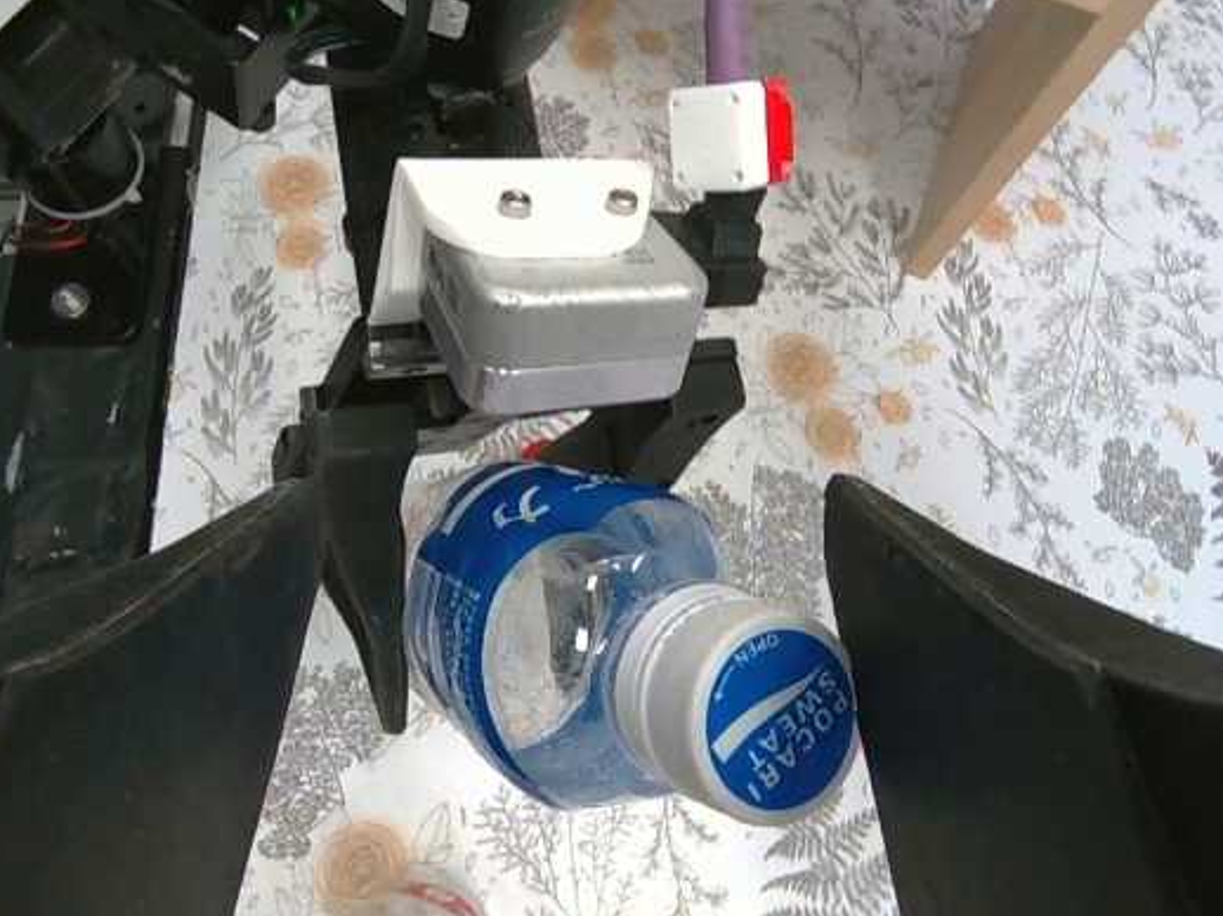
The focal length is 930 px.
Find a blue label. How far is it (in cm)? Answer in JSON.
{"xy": [780, 718], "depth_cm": 12.2}
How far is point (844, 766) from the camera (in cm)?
12.3
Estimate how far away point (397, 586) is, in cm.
23.2
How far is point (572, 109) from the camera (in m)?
0.57
